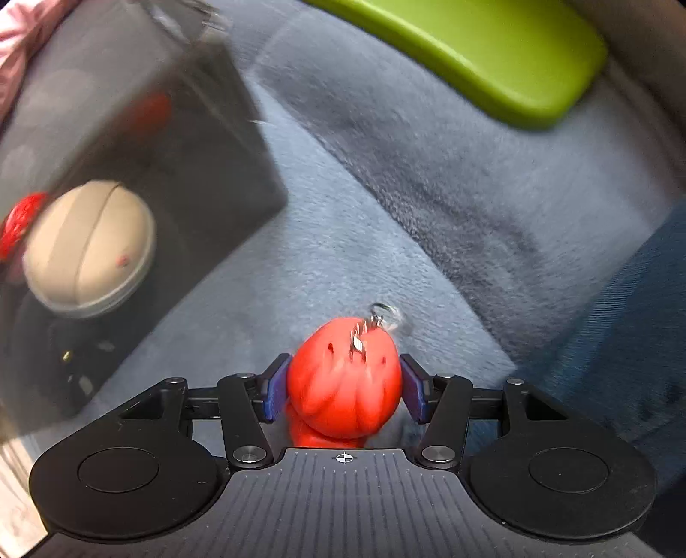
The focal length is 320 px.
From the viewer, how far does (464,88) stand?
0.181 metres

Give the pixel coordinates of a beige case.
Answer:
(88, 249)

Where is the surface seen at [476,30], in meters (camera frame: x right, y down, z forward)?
(0.107, -0.202, 0.176)

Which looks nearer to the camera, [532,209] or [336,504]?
[336,504]

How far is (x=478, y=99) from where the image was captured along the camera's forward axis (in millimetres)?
180

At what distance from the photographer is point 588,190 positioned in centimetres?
18.4

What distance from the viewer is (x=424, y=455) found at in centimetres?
6.1

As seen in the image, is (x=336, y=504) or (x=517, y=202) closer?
(x=336, y=504)

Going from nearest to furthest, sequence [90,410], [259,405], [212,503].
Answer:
[212,503] < [259,405] < [90,410]

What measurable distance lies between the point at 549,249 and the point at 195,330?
234 mm

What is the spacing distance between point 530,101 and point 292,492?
25.9 centimetres

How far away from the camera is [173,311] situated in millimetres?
177

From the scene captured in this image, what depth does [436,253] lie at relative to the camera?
0.627 feet

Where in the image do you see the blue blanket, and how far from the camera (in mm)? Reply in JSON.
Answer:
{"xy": [429, 193], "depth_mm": 189}

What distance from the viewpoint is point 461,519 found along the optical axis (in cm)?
4.0

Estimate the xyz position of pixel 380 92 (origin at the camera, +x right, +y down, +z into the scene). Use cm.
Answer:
(2.5, -12.8, 18.3)

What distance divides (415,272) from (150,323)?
0.167m

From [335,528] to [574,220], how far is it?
0.773 feet

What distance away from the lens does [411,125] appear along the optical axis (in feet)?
0.601

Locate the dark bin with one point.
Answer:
[180, 142]
